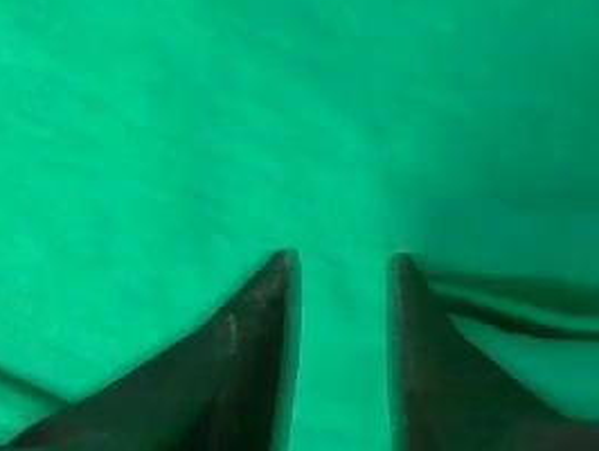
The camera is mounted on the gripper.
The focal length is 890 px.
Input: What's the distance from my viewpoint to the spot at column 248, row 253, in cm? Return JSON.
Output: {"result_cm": 19.3}
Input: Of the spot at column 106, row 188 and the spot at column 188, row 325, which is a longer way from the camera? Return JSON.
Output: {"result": "spot at column 106, row 188"}
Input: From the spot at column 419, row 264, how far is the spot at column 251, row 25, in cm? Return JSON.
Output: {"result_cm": 5.7}
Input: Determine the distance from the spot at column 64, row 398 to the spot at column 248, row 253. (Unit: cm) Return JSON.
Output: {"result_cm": 10.4}
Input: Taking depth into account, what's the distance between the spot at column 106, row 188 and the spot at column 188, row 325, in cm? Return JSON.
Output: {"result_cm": 9.7}
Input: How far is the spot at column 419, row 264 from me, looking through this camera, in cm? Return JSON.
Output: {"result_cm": 17.5}
